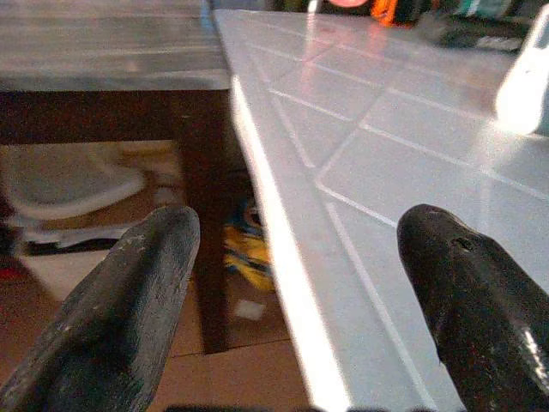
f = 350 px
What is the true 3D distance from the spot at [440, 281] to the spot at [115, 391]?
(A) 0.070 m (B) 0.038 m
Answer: A
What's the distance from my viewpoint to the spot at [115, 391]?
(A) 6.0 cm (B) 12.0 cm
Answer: A
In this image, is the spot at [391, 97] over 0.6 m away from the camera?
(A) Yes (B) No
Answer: B
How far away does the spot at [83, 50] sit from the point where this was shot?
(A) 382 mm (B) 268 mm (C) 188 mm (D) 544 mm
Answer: A
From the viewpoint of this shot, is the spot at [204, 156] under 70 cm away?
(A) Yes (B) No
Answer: A
